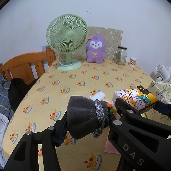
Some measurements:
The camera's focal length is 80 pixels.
Taking depth into account, pixel (96, 132) and pixel (145, 119) are 0.058 m apart.
The camera sees pixel (145, 119) at a depth of 0.056 m.
In the real scene, the limp grey pouch at pixel (83, 116) and pixel (123, 70) are separated by 0.486 m, point to point.
